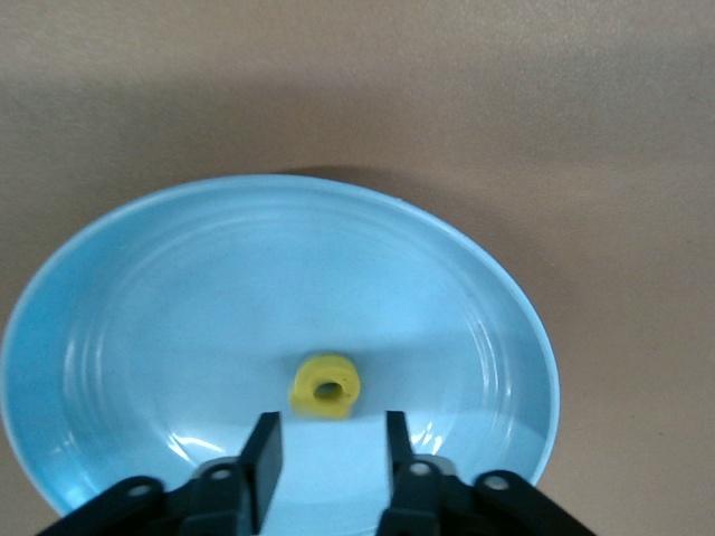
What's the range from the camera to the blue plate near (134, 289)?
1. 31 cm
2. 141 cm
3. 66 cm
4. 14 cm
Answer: 4. 14 cm
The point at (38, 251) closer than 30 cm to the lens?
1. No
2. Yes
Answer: 2. Yes
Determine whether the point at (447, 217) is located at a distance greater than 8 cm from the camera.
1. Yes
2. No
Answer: 1. Yes
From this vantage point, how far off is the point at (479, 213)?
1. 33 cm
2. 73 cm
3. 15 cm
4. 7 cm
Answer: 3. 15 cm
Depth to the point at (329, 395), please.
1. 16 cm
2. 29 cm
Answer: 1. 16 cm
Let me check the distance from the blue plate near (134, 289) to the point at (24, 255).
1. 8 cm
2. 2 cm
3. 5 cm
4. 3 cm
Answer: 3. 5 cm
